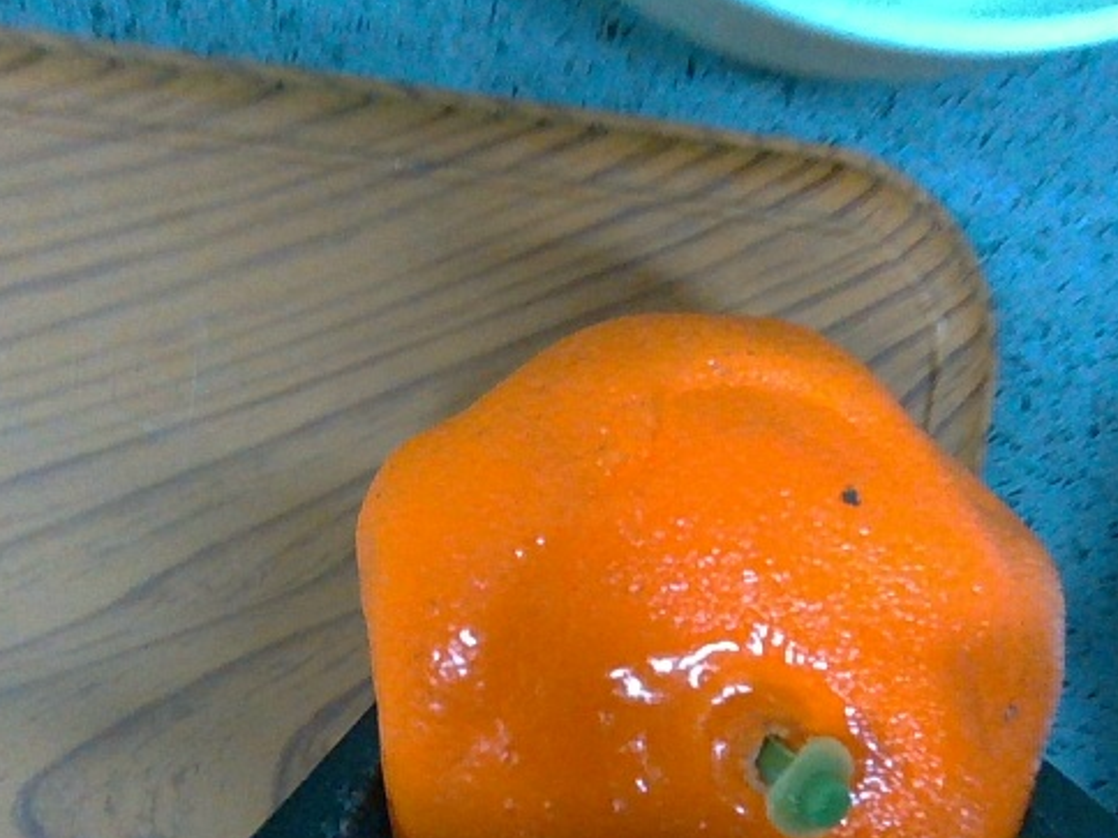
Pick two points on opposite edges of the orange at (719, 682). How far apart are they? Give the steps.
Physical size ≈ 5.7 cm
Edges: (382, 723), (1061, 641)
Apparent size = √((1061 − 382)² + (723 − 641)²) = 684 px
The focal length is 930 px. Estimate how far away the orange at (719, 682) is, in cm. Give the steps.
Depth = focal length × physical size / apparent size = 930 × 5.7 / 684 = 7.8 cm
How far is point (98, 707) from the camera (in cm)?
13.4
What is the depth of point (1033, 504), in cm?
15.8
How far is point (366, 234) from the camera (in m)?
0.131
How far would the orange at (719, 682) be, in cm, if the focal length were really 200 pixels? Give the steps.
Depth = focal length × physical size / apparent size = 200 × 5.7 / 684 = 1.7 cm
